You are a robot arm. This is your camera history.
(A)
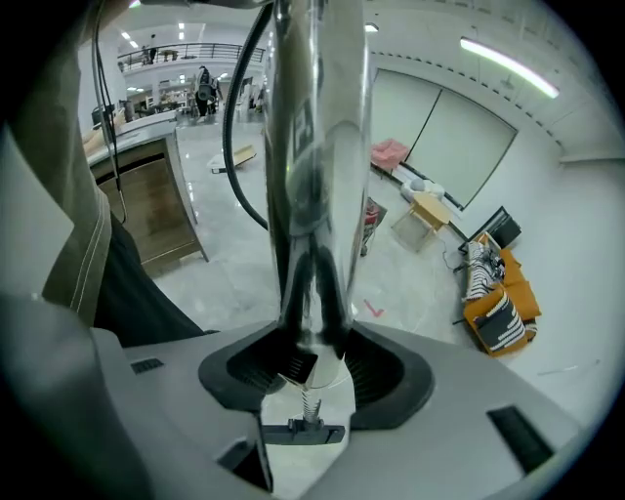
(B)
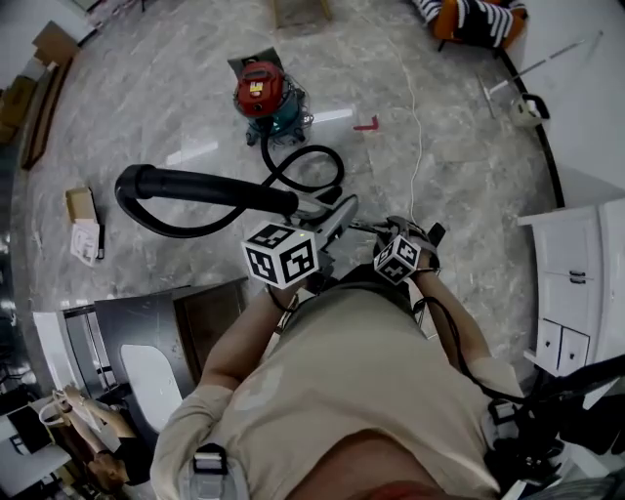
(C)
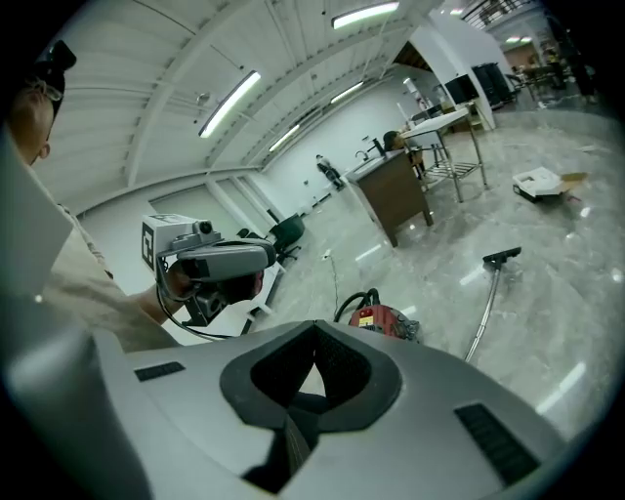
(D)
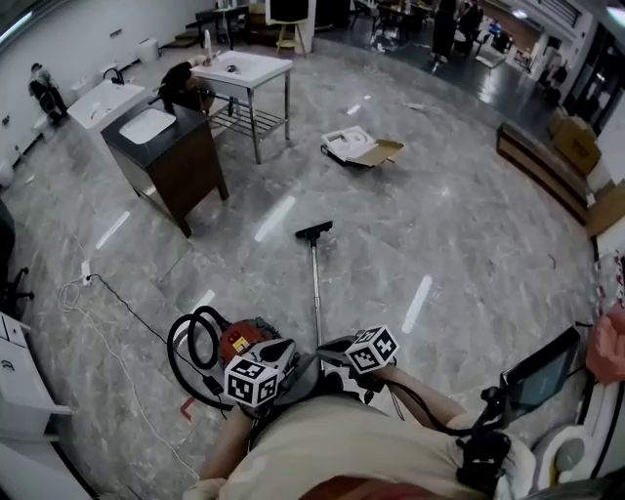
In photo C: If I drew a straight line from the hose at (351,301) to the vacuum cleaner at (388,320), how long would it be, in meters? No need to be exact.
They're about 0.7 meters apart.
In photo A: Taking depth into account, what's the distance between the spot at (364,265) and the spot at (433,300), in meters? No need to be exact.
Roughly 0.8 meters in a straight line.
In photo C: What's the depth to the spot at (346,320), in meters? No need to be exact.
1.1 meters.
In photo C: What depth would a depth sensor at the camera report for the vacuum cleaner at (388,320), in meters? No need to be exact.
Depth: 0.5 meters.
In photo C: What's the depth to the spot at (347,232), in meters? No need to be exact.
2.3 meters from the camera.
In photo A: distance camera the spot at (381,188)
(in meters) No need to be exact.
Maybe 2.5 meters.
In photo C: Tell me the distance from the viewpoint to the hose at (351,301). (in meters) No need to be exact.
The camera is 1.2 meters from the hose at (351,301).
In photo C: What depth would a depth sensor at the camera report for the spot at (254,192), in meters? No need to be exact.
About 4.5 meters from the camera.
